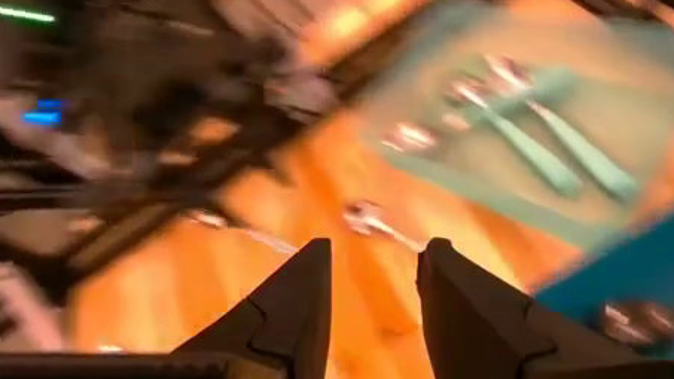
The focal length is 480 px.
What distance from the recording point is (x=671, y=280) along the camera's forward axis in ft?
1.16

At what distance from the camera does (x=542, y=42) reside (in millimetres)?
491

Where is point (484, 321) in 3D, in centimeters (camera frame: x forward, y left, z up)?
(7.0, -2.1, -1.9)

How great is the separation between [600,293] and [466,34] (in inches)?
12.71

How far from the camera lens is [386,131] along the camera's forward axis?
55.1 centimetres

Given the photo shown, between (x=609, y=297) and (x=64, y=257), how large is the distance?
63.7cm

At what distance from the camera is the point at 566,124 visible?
17.43 inches

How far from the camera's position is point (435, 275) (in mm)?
90

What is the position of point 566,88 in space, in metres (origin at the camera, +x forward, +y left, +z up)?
(0.468, -0.222, 0.098)

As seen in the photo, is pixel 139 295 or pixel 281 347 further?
pixel 139 295

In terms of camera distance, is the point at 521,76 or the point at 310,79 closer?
the point at 521,76

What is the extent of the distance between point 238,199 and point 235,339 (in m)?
0.55

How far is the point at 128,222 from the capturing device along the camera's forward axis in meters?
0.66

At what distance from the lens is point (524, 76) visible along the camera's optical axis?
1.574 feet

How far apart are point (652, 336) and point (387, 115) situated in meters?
0.34

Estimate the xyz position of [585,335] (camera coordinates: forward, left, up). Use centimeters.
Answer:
(6.5, -3.3, -2.0)

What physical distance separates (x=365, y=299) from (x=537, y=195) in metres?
0.18

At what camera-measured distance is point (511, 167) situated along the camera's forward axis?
1.506ft

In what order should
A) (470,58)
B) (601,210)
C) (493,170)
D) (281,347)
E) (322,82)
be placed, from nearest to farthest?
1. (281,347)
2. (601,210)
3. (493,170)
4. (470,58)
5. (322,82)

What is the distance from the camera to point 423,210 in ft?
1.57

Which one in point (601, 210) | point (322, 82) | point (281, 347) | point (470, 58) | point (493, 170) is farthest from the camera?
point (322, 82)

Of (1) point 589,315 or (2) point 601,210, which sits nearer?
(1) point 589,315

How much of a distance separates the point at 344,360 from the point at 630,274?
24.1cm
